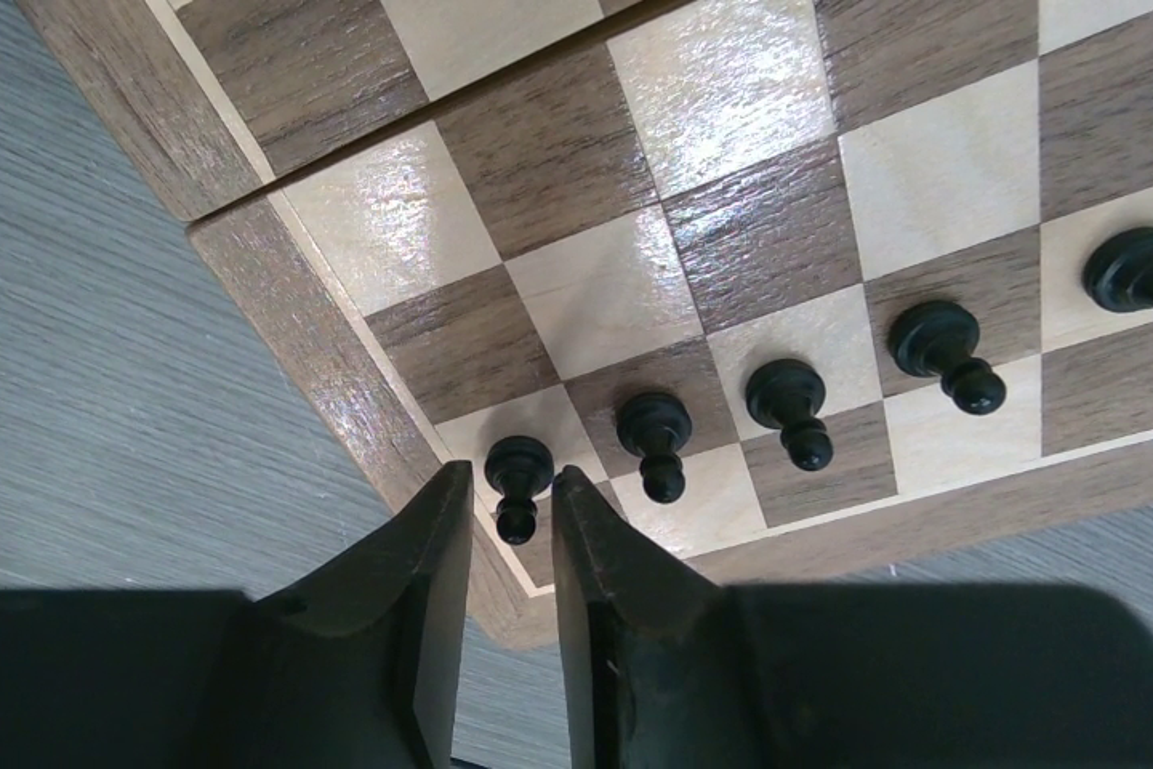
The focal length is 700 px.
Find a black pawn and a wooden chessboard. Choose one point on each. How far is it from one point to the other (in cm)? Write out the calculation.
Black pawn: at (1136, 276), depth ≈ 11.9 cm
Wooden chessboard: at (668, 212), depth ≈ 12.3 cm
Gap across the image ≈ 8.2 cm
Depth gap = 12.3 - 11.9 = 0.4 cm
Total distance = sqrt(gap across the image^2 + depth gap^2) = sqrt(8.2^2 + 0.4^2) = 8.2 cm
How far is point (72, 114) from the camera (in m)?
0.144
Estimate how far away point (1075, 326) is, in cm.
13.4
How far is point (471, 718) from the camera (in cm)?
26.9
